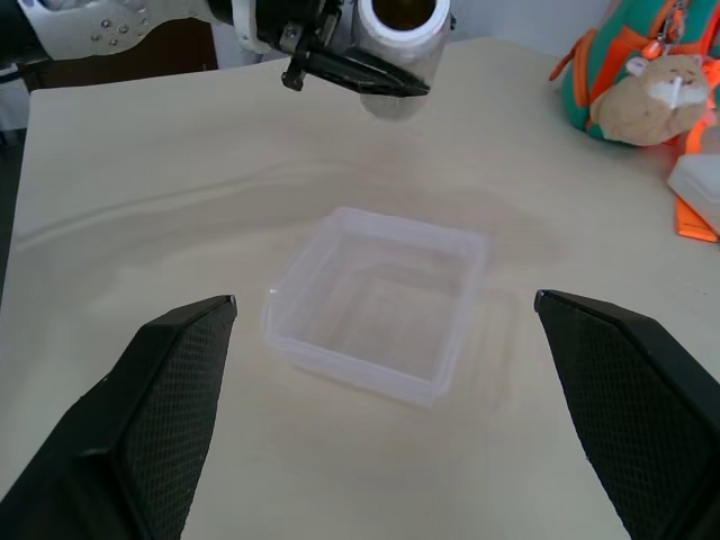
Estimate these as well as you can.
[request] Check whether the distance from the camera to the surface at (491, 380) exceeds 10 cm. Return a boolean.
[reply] True
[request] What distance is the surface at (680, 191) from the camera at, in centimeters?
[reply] 40.1 cm.
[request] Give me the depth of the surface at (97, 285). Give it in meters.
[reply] 0.296 m.
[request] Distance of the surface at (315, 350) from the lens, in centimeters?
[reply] 24.3 cm.
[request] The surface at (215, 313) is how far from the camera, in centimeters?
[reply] 8.9 cm.
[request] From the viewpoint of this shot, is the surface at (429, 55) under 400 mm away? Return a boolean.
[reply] True
